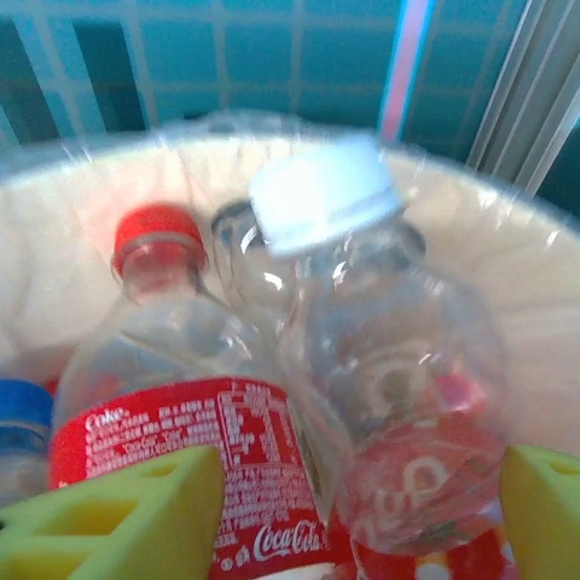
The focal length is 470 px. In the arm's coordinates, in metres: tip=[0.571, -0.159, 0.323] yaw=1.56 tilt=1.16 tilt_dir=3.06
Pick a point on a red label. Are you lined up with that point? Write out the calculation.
Red label: at (271, 531)
Where the gripper would land if lowered vertically: (352, 491)
Offset right in the picture ≈ -0.017 m
Offset up in the picture ≈ -0.009 m
Picture right, in the arm's axes = (cos(yaw), sin(yaw)) = (cos(1.56), sin(1.56)) = (0.011, 1.000)
Picture up, in the arm's axes = (-sin(yaw), cos(yaw)) = (-1.000, 0.011)
Move = offset right × picture right + offset up × picture up = -0.017 × (0.011, 1.000) + (-0.009) × (-1.000, 0.011) = (0.009, -0.017) m
New position = tip + move = (0.571, -0.159) + (0.009, -0.017) = (0.580, -0.176) m
Length of the move = √(0.009² + (-0.017)²) = 0.019 m
Lined up (within 0.02 m)? 0.019 < 0.02, so yes
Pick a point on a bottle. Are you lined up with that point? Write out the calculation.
Bottle: at (7, 410)
Where the gripper would land if lowered vertically: (352, 491)
Offset right in the picture ≈ -0.108 m
Offset up in the picture ≈ 0.038 m
Picture right, in the arm's axes = (cos(yaw), sin(yaw)) = (cos(1.56), sin(1.56)) = (0.011, 1.000)
Picture up, in the arm's axes = (-sin(yaw), cos(yaw)) = (-1.000, 0.011)
Move = offset right × picture right + offset up × picture up = -0.108 × (0.011, 1.000) + 0.038 × (-1.000, 0.011) = (-0.039, -0.108) m
New position = tip + move = (0.571, -0.159) + (-0.039, -0.108) = (0.532, -0.267) m
Length of the move = √((-0.039)² + (-0.108)²) = 0.115 m
Lined up (within 0.02 m)? 0.115 ≥ 0.02, so no
